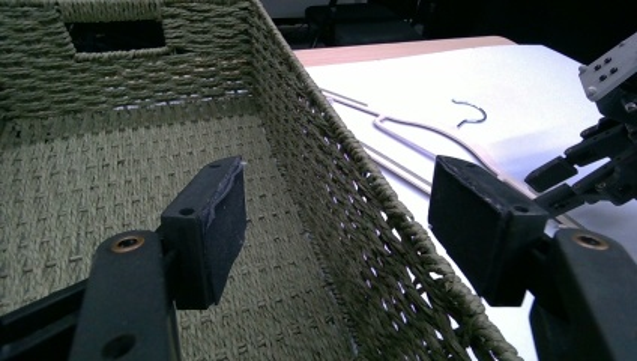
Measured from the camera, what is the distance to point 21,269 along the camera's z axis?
0.22 meters

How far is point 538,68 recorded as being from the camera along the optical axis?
0.58 metres

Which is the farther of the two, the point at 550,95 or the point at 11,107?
the point at 550,95

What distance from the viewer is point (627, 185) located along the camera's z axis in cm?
24.9

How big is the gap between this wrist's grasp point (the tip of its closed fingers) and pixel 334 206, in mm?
96

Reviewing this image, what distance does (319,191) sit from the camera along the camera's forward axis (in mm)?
227

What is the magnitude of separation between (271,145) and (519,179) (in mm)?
271

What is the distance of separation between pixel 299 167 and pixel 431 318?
15.8cm

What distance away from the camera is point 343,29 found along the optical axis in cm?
114.0

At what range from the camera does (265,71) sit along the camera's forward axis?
0.32 m

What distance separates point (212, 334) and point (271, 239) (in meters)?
0.08

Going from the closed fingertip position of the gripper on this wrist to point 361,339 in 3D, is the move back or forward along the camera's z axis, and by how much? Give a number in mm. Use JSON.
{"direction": "forward", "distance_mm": 91}

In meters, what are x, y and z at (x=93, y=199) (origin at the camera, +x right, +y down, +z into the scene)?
(-0.187, 0.015, 0.270)

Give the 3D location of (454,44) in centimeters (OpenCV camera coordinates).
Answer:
(27.1, -27.2, 64.7)

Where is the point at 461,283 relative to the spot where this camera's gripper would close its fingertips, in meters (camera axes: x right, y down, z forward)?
(0.041, 0.035, 0.004)

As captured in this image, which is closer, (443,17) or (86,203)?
(86,203)

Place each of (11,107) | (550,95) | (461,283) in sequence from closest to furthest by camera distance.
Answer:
1. (461,283)
2. (11,107)
3. (550,95)

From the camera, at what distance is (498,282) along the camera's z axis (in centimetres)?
7.8

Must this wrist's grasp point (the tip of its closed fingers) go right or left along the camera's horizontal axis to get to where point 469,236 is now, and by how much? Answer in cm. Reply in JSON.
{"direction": "right", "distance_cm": 3.0}

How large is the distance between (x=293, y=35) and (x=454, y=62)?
99.4 centimetres

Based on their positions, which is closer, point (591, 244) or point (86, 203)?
point (591, 244)

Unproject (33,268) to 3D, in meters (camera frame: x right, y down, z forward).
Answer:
(-0.197, 0.061, 0.224)

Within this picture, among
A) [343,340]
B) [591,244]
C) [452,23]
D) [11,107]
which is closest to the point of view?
[591,244]

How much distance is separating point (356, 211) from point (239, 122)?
0.23m

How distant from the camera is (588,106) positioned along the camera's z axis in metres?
0.49

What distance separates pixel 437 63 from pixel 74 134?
515 mm

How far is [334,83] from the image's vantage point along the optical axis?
0.46 meters
